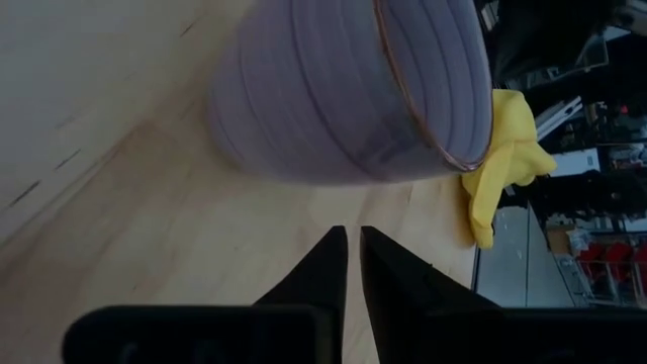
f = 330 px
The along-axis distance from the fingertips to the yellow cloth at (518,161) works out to 25 cm.
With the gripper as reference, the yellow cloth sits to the right.
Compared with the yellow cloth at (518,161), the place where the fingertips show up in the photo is lower.
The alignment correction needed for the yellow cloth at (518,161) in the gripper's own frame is 20 cm right and 4 cm down.
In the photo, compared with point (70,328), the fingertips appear higher.
